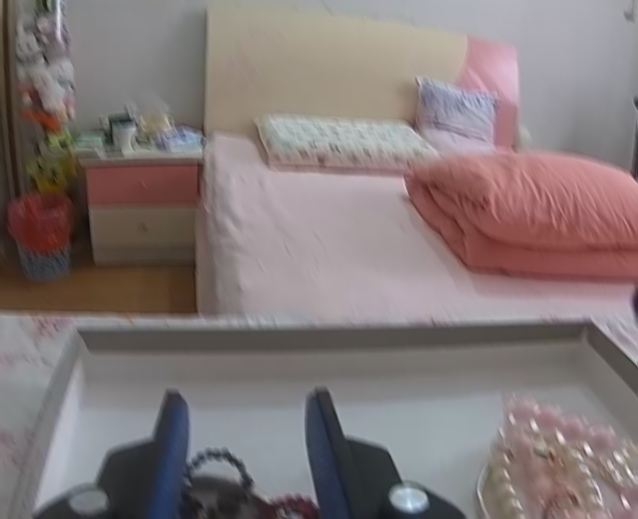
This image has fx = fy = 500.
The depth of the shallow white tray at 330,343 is 264 mm.
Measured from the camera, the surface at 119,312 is 1576 mm away.
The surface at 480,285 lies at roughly 1116 mm from the camera.
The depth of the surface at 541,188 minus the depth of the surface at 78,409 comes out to 922 mm.
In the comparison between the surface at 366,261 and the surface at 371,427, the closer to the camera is the surface at 371,427.
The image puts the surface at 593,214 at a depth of 1125 mm.
